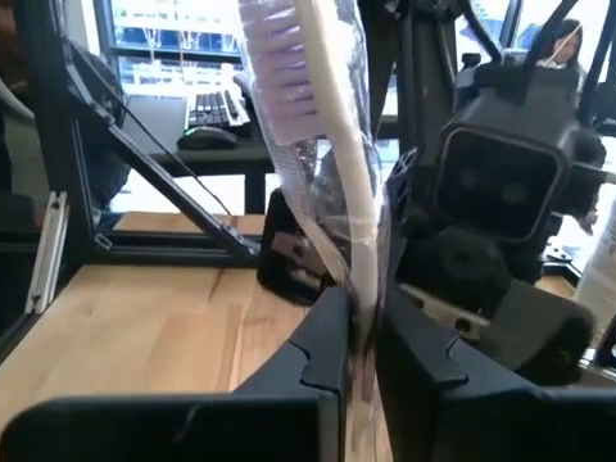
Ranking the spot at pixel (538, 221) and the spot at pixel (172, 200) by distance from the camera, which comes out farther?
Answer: The spot at pixel (172, 200) is further.
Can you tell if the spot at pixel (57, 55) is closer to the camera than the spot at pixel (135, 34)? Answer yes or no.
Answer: Yes.
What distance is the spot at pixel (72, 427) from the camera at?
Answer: About 0.035 m.
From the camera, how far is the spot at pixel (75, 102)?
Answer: About 0.491 m from the camera.
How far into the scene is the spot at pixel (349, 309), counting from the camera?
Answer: I'd say 0.092 m.
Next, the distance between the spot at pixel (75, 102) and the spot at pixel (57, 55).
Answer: Best guess: 0.051 m.
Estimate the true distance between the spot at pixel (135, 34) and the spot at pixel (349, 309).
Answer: Somewhere around 3.663 m.
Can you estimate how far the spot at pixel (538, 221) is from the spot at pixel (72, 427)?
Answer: Around 0.169 m.
